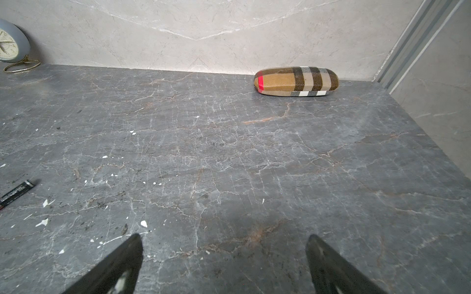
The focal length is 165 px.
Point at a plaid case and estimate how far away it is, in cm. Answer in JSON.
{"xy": [296, 81], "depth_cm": 31.3}
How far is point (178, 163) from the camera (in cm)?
23.2
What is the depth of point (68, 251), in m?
0.164
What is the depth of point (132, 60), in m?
0.440
